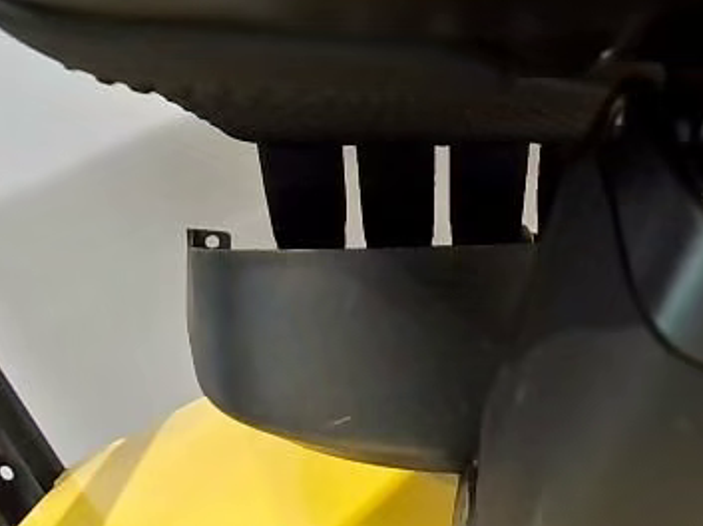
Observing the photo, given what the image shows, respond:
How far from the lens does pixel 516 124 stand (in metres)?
0.070

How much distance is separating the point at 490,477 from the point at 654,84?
5.0cm

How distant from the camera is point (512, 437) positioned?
0.070m

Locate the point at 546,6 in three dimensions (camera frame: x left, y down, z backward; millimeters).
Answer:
(-16, -21, -48)

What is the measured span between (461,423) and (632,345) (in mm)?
37

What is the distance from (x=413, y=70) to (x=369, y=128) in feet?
0.072

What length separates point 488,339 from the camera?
0.268 ft

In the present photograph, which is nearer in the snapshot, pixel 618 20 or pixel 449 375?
pixel 618 20

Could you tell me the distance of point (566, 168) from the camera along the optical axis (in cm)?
6.3

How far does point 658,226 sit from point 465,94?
23mm

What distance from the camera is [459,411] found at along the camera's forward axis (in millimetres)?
86

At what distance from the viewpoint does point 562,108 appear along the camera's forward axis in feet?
0.204

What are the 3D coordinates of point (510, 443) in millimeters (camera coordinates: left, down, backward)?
(-19, 22, -71)

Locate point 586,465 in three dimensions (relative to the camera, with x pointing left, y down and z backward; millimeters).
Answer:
(-25, 22, -61)

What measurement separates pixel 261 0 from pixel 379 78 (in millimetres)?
12

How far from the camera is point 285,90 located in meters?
0.062

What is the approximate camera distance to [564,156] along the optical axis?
0.068 m

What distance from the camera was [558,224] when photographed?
63 mm

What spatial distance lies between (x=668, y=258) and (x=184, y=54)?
0.049 metres
